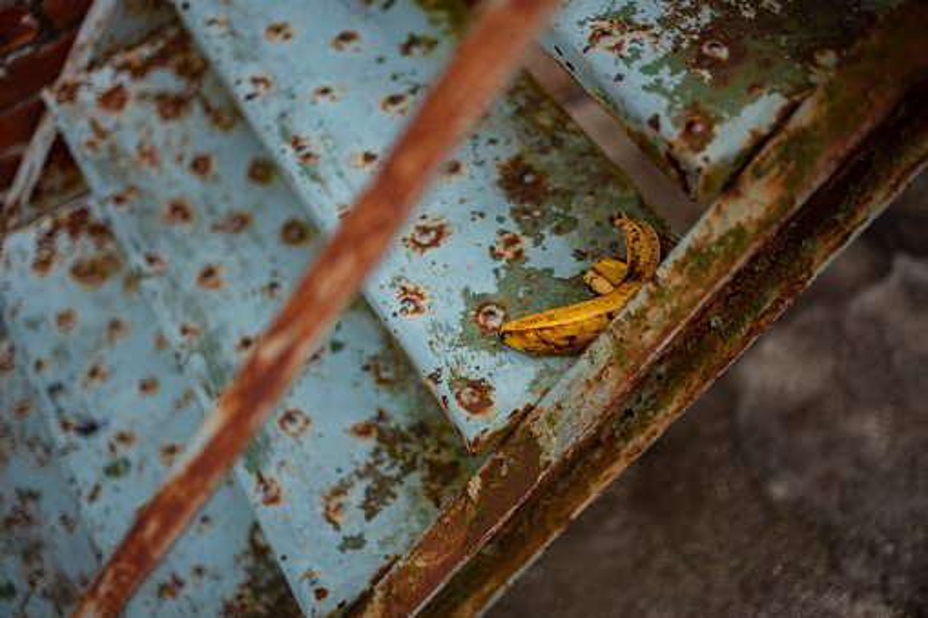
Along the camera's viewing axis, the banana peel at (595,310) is 29 in out.
